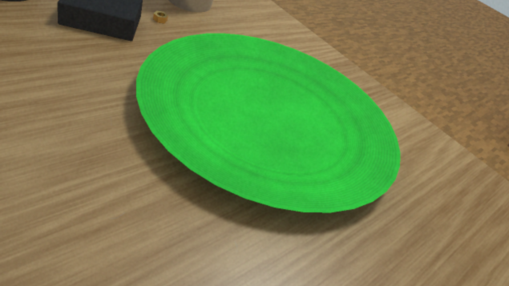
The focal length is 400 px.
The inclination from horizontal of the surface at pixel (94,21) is 90°.
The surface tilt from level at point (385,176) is 14°.
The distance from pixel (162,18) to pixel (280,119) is 0.17 m.
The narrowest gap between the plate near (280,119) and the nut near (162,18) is 0.05 m.
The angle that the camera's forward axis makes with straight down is 51°.
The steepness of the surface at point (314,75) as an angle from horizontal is 14°.
